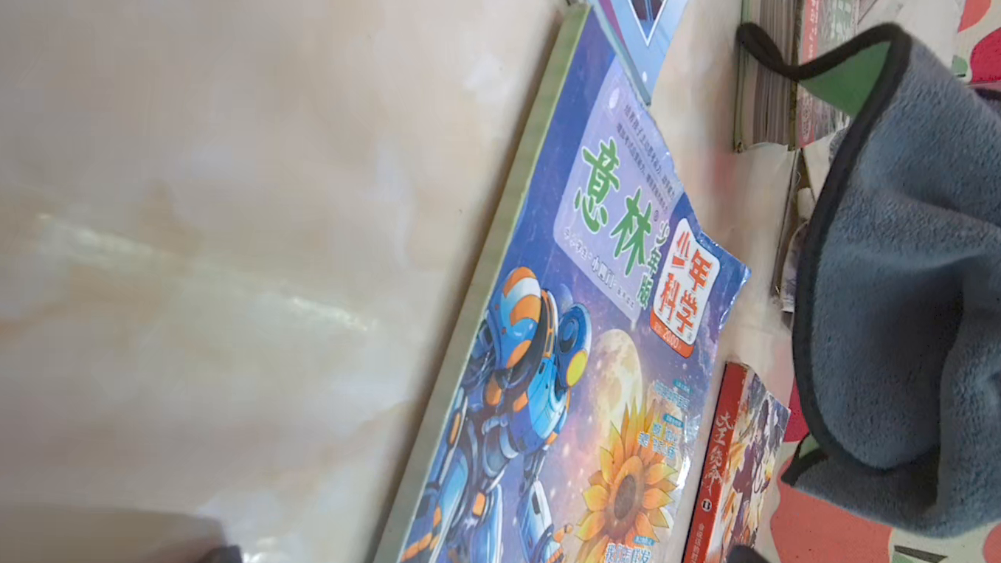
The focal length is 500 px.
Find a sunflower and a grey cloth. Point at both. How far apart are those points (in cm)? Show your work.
Sunflower: at (632, 484), depth ≈ 22.6 cm
Grey cloth: at (951, 266), depth ≈ 20.7 cm
Offset in the image plane ≈ 15.9 cm
Depth offset = 22.6 - 20.7 = 1.9 cm
Distance = √(offset in the image plane² + depth offset²) = √(15.9² + 1.9²) = 16.0 cm
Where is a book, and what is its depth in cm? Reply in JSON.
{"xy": [750, 416], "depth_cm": 37.8}
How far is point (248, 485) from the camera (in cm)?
9.8
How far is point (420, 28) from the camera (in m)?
0.116
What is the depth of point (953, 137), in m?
0.200
